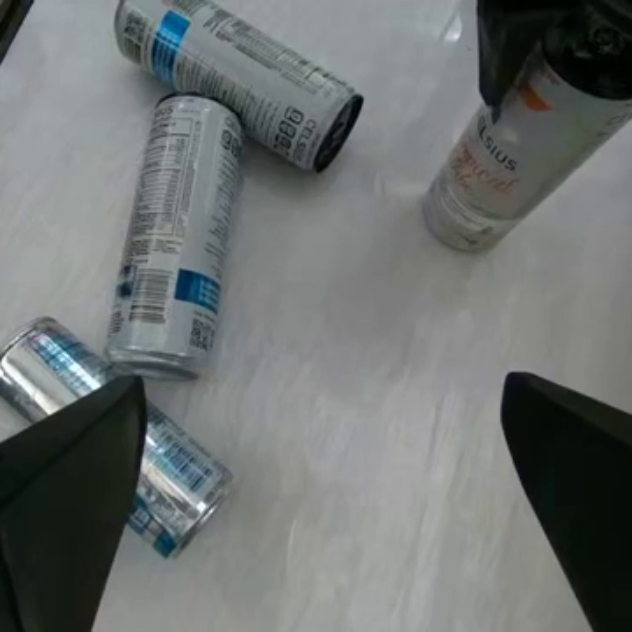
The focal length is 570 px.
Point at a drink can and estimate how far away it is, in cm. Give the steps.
Pixel: (174, 257)
Opposite edges: (129, 229), (228, 245)
Size in the image = √((228 − 129)² + (245 − 229)²) = 100 px
Real size ≈ 5.6 cm
Depth = focal length × real size / size in the image = 570 × 5.6 / 100 = 31.9 cm
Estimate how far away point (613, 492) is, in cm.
7.8
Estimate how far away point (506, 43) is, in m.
0.208
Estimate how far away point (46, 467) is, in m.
0.069
